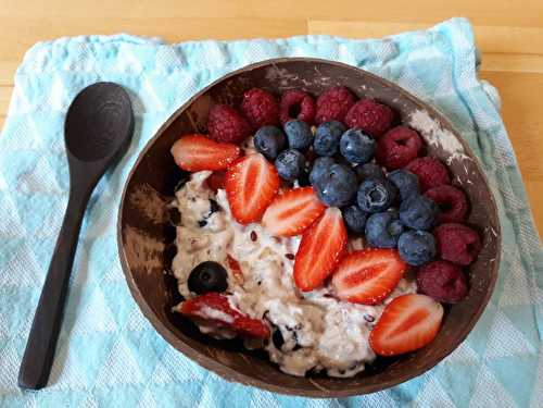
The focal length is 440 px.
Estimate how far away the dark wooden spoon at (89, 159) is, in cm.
20.3
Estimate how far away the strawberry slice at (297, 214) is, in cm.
16.8
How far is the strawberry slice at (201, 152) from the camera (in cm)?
17.9
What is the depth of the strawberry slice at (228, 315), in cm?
15.5
